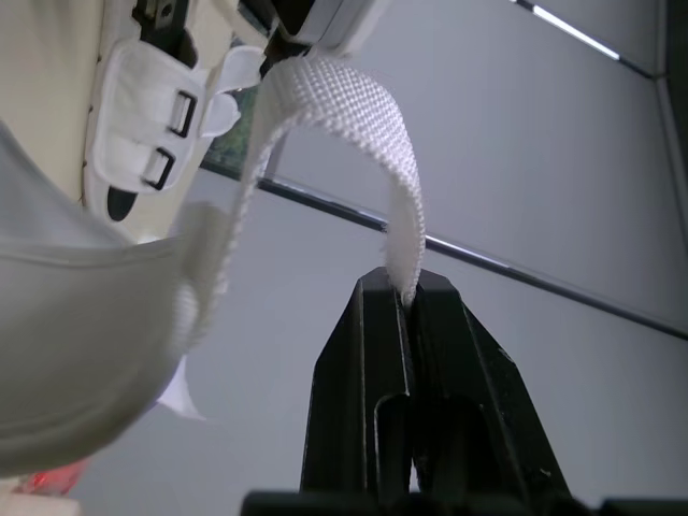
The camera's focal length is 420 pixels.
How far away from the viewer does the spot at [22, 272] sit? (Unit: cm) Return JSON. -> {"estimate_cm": 11.8}
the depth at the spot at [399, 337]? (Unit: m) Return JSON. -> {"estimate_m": 0.066}
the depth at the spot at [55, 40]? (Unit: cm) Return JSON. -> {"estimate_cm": 22.6}
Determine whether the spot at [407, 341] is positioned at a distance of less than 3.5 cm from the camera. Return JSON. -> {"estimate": false}
